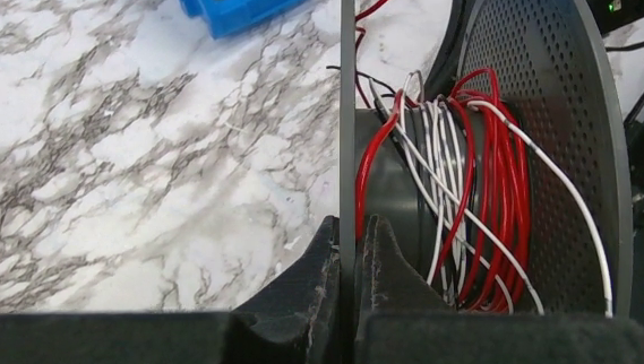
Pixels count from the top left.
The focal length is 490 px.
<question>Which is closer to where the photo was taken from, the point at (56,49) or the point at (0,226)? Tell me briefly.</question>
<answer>The point at (0,226) is nearer the lens.</answer>
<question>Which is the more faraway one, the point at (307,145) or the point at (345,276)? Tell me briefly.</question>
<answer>Probably the point at (307,145).</answer>
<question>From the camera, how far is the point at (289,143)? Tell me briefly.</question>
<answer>I'd say 49.5cm.</answer>
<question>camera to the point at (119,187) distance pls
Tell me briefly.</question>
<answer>I'd estimate 47.0cm.</answer>
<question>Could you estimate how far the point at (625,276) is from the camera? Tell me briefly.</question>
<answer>Close to 10.9cm.</answer>
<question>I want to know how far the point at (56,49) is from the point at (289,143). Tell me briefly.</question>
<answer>My estimate is 26.0cm.</answer>
